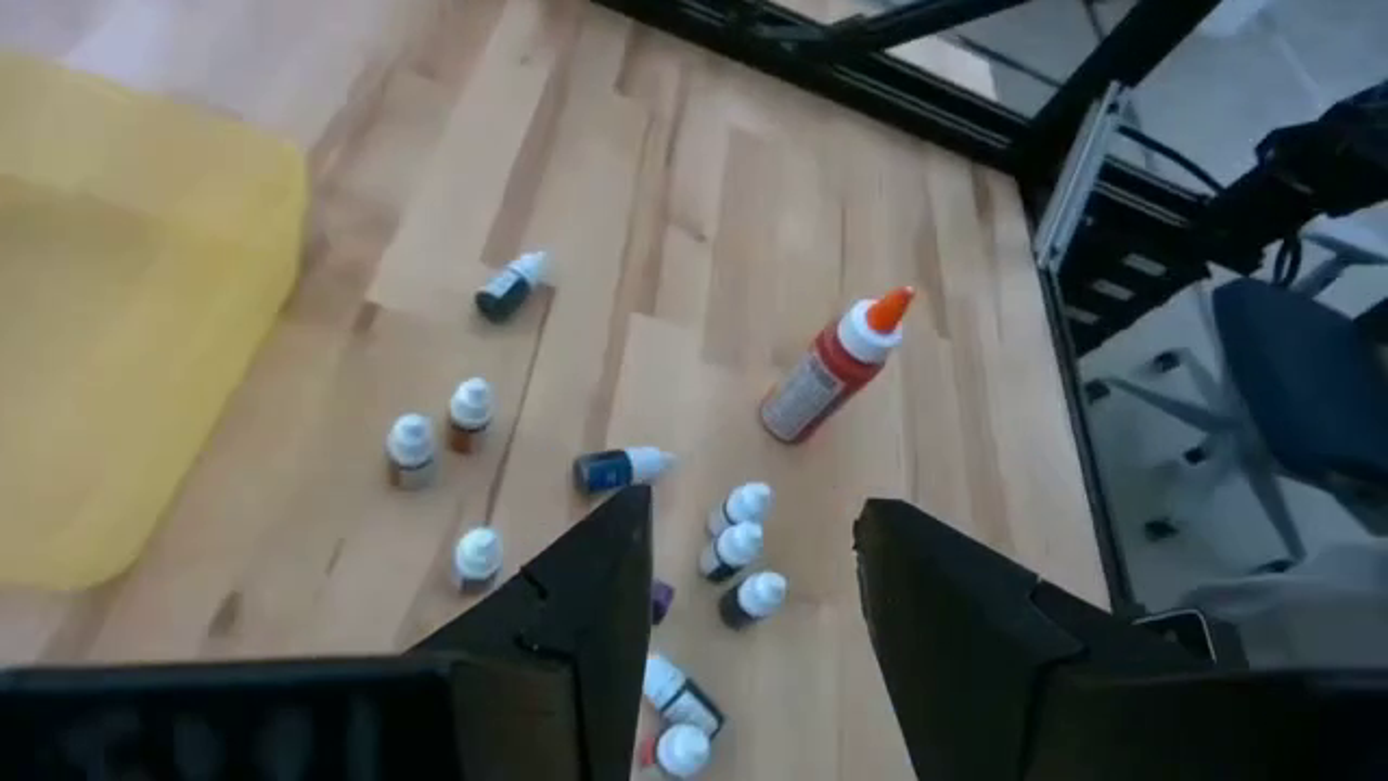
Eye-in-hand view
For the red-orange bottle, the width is 3 centimetres.
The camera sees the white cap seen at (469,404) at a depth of 30 centimetres.
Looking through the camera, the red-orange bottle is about 33 centimetres away.
